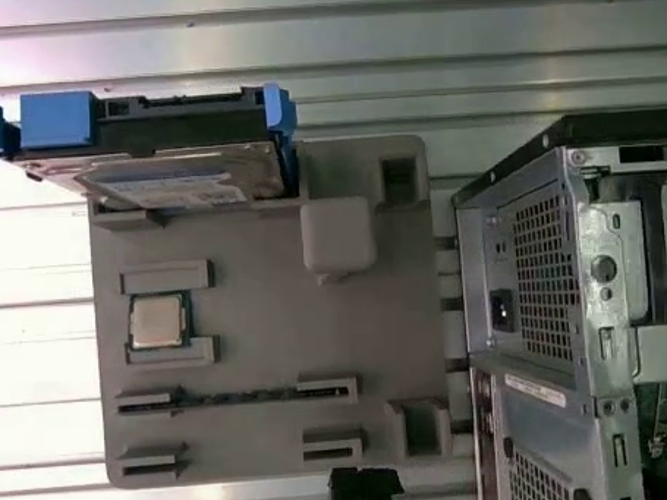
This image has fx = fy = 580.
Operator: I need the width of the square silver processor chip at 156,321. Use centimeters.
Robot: 3.4 cm.
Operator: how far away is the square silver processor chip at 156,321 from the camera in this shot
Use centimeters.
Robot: 35.5 cm.
